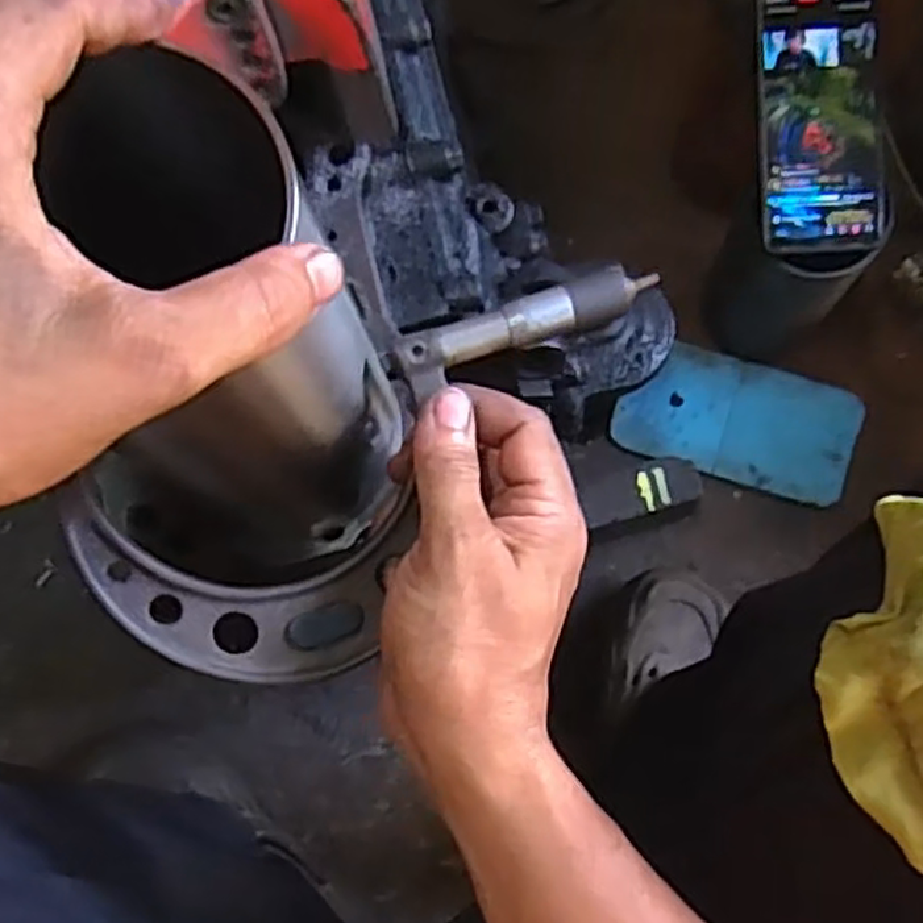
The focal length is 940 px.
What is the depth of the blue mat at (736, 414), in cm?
75.2
